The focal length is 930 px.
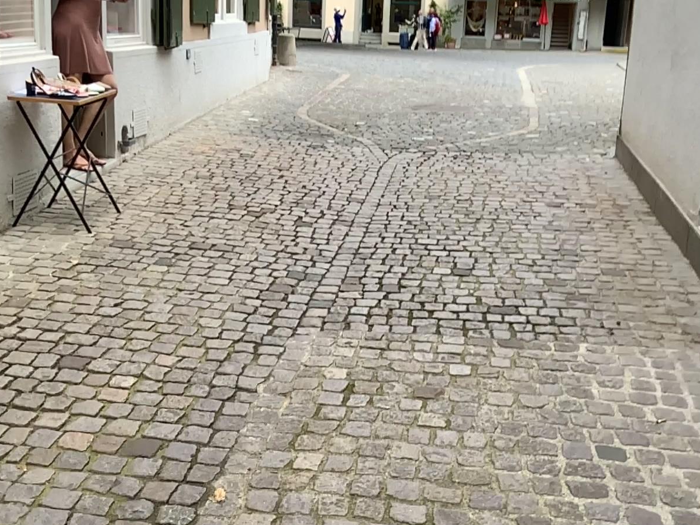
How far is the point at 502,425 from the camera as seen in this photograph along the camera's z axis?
290 cm

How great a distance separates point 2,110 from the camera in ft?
14.7

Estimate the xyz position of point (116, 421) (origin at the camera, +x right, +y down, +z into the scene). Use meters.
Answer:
(-0.71, 0.49, 2.88)

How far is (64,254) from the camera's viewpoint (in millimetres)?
4375

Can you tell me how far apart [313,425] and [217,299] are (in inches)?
48.1

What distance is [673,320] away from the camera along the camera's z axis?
12.6 ft

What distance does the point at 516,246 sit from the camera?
481 cm

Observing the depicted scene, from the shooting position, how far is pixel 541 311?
3918 millimetres

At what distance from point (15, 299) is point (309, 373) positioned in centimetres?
135

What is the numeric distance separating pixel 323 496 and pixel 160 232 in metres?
2.60

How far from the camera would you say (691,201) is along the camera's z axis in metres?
4.70

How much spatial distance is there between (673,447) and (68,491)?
5.70ft

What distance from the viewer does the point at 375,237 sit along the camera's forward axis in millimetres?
4938

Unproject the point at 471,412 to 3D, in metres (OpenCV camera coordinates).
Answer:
(0.39, 0.48, 2.99)

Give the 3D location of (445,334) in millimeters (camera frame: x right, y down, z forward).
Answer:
(376, 279, 3662)

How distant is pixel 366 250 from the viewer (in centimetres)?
471
